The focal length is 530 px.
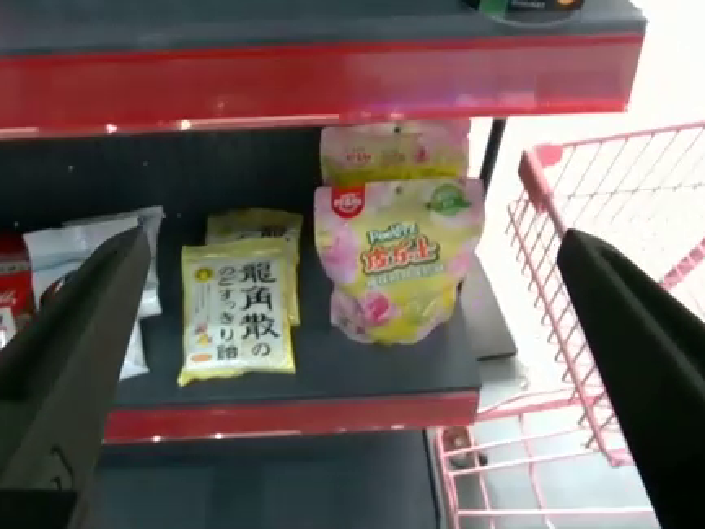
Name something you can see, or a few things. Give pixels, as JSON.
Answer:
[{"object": "pink wire cart", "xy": [541, 163]}]

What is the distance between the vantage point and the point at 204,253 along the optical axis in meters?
0.664

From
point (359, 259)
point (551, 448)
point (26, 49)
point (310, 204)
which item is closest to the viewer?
point (26, 49)

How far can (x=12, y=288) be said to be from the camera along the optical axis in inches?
23.94

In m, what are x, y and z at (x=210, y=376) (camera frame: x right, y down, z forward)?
(-0.160, 0.126, 0.584)

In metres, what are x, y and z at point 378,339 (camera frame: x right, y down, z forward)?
(0.028, 0.089, 0.634)

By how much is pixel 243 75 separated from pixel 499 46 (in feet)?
0.427

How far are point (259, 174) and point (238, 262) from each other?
0.421 feet

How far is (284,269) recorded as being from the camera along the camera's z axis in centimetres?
66.0

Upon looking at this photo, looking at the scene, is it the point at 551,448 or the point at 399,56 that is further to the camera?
the point at 551,448

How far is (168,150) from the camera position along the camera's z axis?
668 mm

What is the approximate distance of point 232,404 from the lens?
1.896 ft

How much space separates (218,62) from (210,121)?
0.095 feet

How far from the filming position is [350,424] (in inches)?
23.95

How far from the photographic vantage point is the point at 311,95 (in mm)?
271

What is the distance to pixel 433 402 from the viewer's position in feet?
2.010

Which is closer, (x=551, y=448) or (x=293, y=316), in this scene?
(x=293, y=316)

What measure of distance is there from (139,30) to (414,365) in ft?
1.551
